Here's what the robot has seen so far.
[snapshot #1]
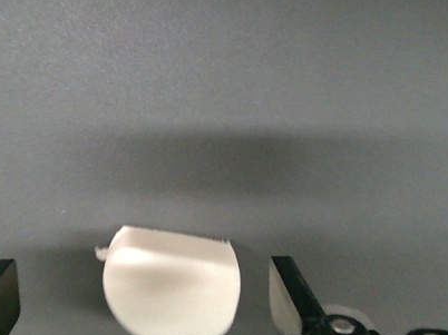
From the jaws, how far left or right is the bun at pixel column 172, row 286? Right 1.0 cm.
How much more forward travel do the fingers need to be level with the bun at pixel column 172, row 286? 2.5 cm.
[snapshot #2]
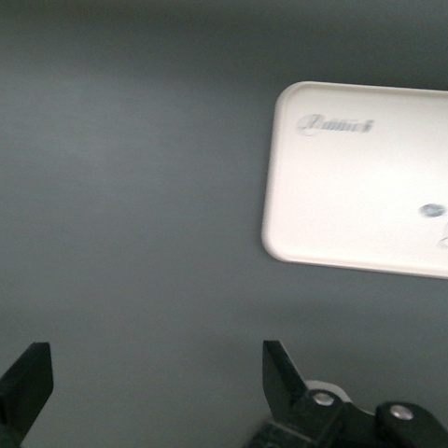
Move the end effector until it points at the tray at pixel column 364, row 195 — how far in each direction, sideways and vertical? Right 23.4 cm / up 7.7 cm.
